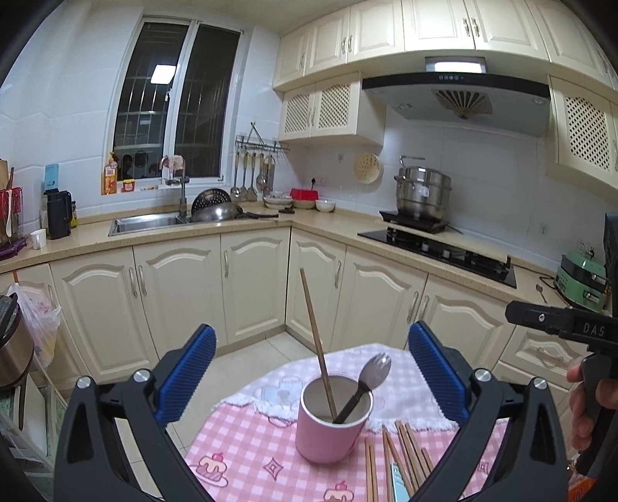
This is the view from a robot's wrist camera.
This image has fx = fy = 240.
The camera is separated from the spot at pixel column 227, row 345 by 127.8 cm.
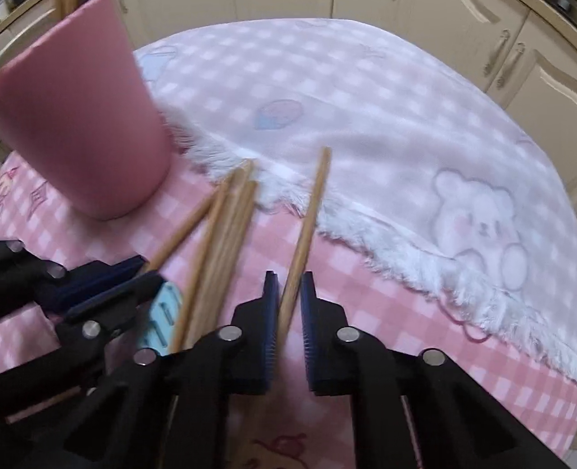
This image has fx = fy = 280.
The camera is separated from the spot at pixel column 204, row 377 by 6.4 cm.
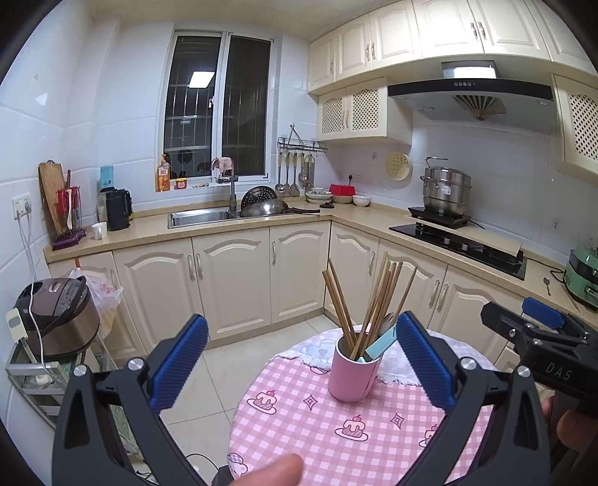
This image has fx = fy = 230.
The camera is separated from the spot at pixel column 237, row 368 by 118.2 cm.
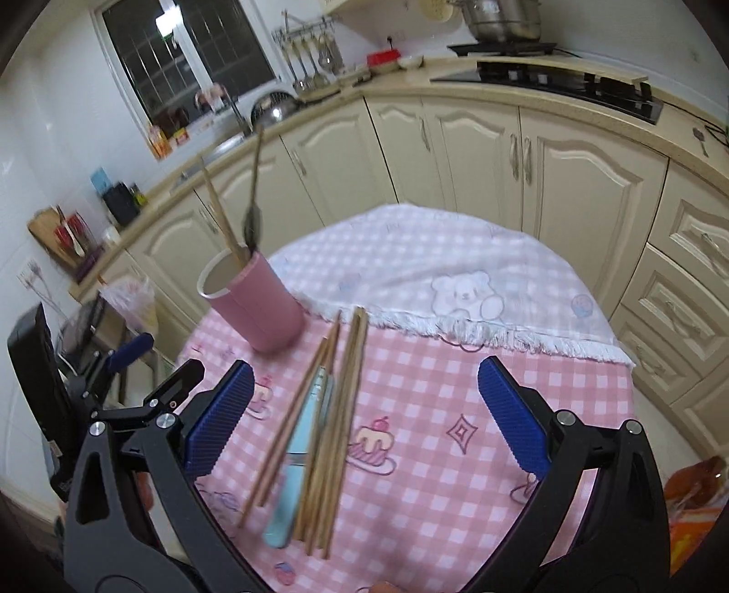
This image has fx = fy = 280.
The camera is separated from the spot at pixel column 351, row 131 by 118.2 cm.
